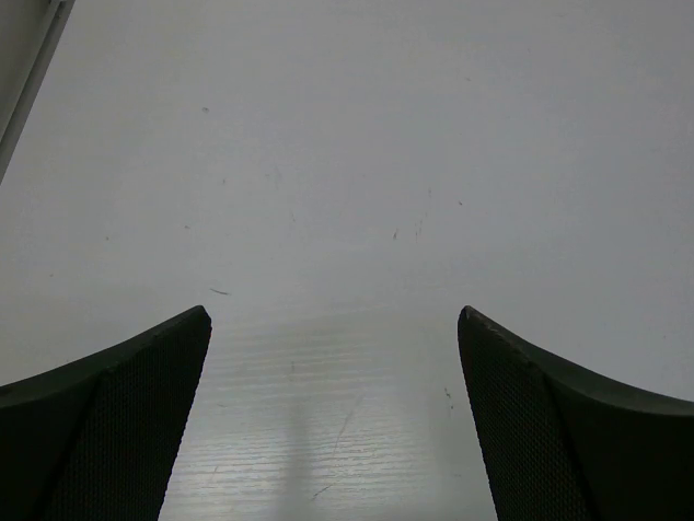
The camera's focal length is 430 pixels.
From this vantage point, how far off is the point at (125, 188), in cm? 31.0 cm
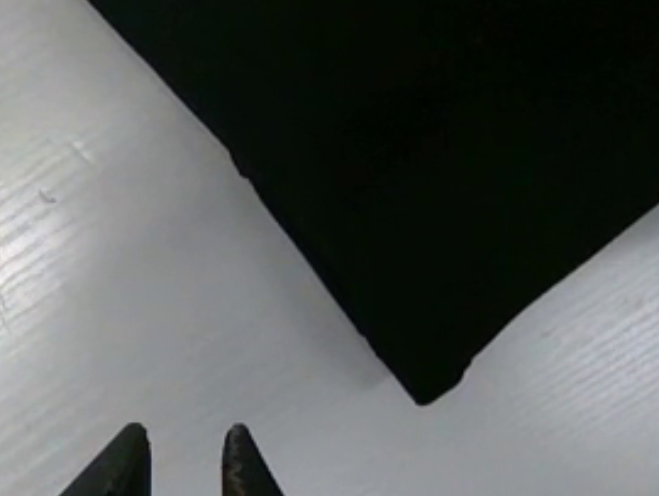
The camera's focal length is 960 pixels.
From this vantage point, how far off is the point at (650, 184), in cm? 33.3 cm
